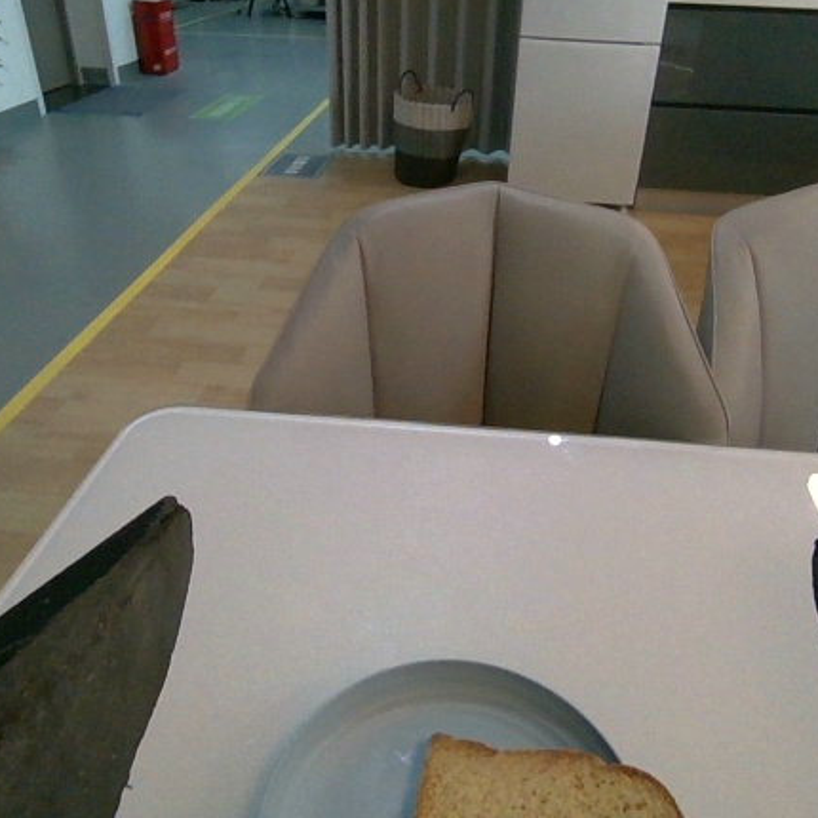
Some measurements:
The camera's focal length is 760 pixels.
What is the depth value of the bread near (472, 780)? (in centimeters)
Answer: 39.3 cm
